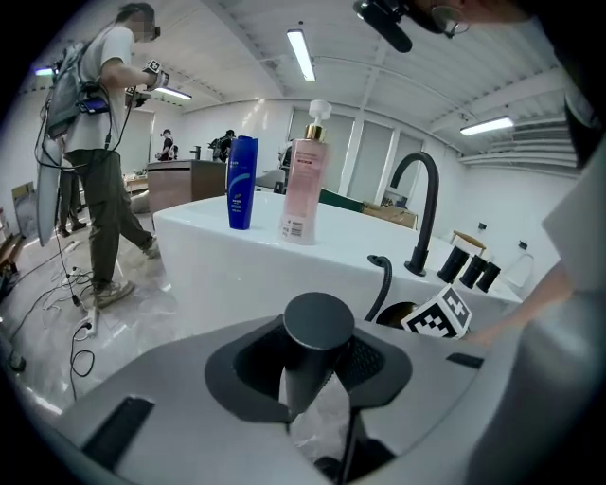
which farther the spot at pixel (x=248, y=291) vs the blue bottle @ (x=240, y=183): the spot at pixel (x=248, y=291)
the pink bottle @ (x=304, y=185) camera distance: 22 cm
farther target (the spot at pixel (x=401, y=204), the spot at pixel (x=404, y=221)): the spot at pixel (x=401, y=204)
spatial distance the blue bottle @ (x=240, y=183) to the pink bottle @ (x=304, y=185): 12 cm
range to the spot at pixel (x=209, y=235): 26 cm
viewer distance to the spot at pixel (x=349, y=176): 324 cm
